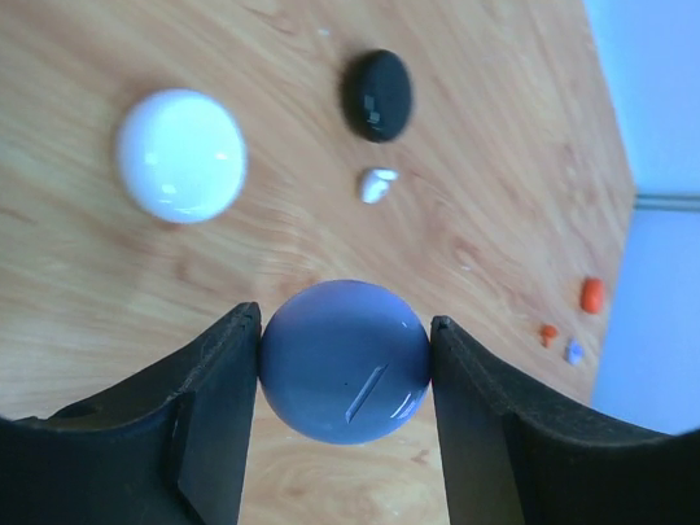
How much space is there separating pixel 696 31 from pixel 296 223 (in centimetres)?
59.0

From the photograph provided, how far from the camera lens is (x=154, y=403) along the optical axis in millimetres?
78

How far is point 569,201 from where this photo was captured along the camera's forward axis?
59.1 cm

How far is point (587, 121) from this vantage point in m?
0.61

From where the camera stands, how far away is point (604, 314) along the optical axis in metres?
0.80

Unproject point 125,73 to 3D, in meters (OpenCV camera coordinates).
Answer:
(-0.081, -0.068, 0.180)

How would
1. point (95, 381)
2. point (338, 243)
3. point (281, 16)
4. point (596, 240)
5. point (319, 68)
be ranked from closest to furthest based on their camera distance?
point (95, 381), point (281, 16), point (319, 68), point (338, 243), point (596, 240)

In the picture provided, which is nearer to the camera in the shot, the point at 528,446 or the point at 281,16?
the point at 528,446

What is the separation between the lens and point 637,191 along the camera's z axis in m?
0.88

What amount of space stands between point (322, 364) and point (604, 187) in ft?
2.28

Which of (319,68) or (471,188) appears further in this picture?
(471,188)

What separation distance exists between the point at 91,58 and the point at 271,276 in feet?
0.39

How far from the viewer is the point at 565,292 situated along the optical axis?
2.047ft

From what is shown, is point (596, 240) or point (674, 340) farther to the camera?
point (674, 340)

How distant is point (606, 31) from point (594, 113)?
0.325ft

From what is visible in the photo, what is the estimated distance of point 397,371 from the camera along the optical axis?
0.14m

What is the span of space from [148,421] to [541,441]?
0.169 ft

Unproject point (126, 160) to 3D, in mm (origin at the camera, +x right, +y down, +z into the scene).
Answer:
(-77, -35, 173)

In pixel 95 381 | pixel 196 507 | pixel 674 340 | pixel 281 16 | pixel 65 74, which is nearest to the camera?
pixel 196 507

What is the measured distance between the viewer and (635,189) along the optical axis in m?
0.88

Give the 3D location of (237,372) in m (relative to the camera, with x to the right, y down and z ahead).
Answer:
(-0.026, 0.026, 0.118)

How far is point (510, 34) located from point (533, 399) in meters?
0.41

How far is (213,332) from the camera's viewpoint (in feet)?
0.39
